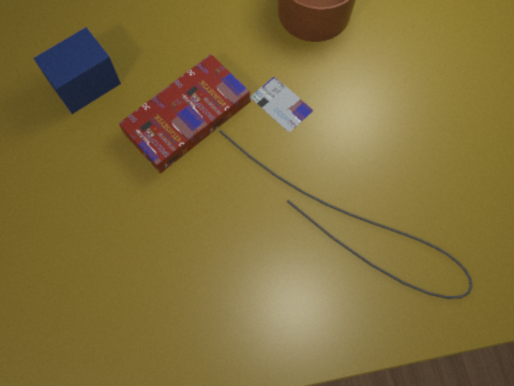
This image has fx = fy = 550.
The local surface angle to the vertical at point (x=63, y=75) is 89°.
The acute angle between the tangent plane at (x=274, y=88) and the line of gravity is 90°.
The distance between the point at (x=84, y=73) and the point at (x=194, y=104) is 16 cm.
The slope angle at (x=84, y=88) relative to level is 90°.
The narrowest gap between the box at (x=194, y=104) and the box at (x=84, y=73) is 7 cm.
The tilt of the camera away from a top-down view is 21°.
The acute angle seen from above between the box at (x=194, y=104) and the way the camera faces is 47°.
